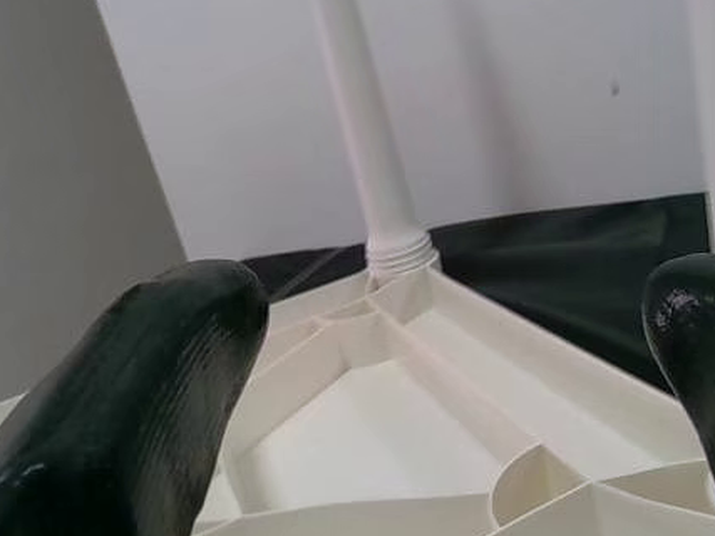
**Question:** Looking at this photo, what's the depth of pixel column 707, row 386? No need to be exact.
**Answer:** Around 8 centimeters

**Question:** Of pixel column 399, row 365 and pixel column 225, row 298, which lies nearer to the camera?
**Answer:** Pixel column 225, row 298

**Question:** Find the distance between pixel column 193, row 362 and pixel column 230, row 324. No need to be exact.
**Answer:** Around 1 centimeter

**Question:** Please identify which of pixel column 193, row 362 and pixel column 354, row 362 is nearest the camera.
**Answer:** Pixel column 193, row 362

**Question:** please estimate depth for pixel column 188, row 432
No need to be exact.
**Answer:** Around 7 centimeters

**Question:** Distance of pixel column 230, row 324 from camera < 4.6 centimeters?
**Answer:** No

